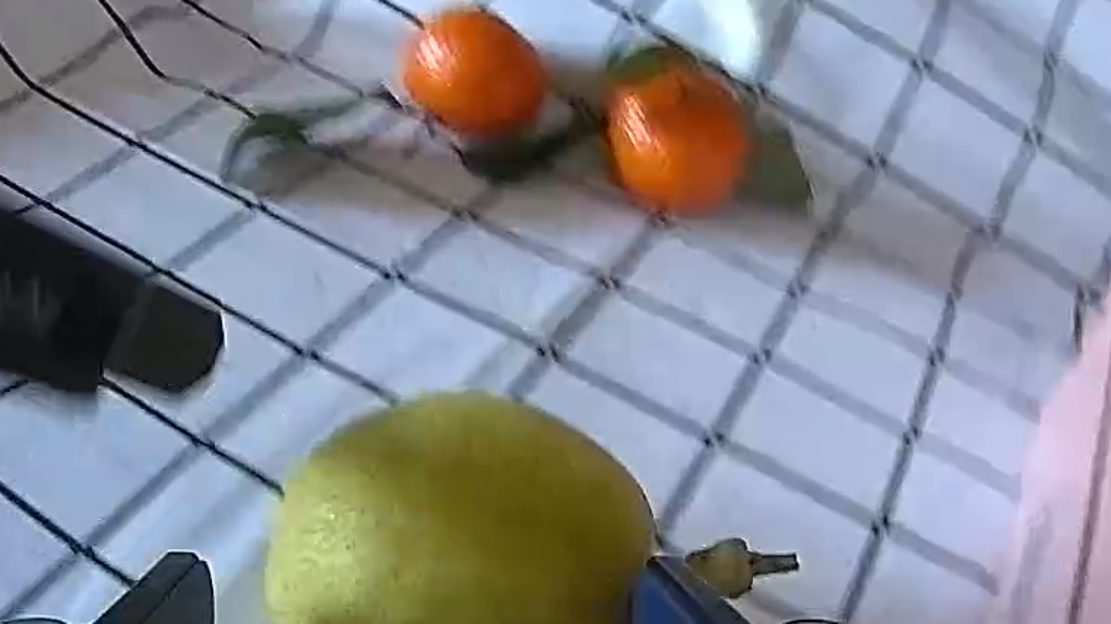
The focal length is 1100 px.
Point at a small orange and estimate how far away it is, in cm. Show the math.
Pixel: (471, 69)
Edge pixels: (419, 30), (534, 122)
Span in pixels = sqrt((534 - 419)**2 + (122 - 30)**2) = 147 px
Real span ~ 4.5 cm
Depth = focal length * real span / span in pixels = 1100 * 4.5 / 147 = 33.7 cm
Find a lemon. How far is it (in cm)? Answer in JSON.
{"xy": [455, 557], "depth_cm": 12.4}
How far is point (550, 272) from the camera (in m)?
0.302
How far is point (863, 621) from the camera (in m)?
0.222
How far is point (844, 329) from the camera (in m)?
0.301
